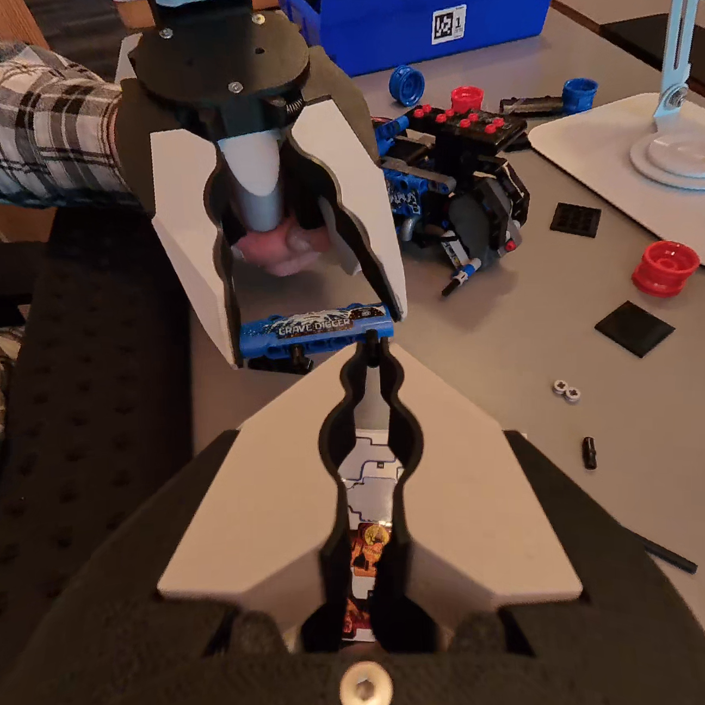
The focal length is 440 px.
[request] Quick one: depth of the spot at column 62, row 393? Tell me briefly.
[reply] It's about 248mm away.
[request] how about the spot at column 680, row 586, is it farther than 100mm from the camera
[reply] yes
[request] Need depth of the spot at column 247, row 379 from the camera. Tell me briefly.
[reply] It's about 266mm away.
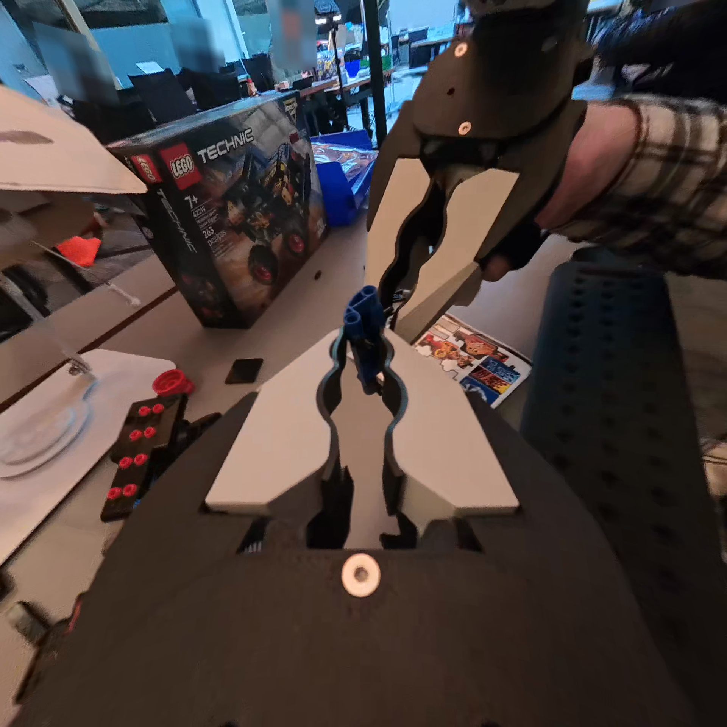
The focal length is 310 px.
[request] Quick one: depth of the sticker sheet @ column 472, row 365? Tell me briefly.
[reply] It's about 277mm away.
[request] how about the blue angled beam @ column 362, row 314, is it farther than 260mm from the camera
[reply] no
[request] Need depth of the spot at column 655, row 174 from the camera. Tell me briefly.
[reply] It's about 182mm away.
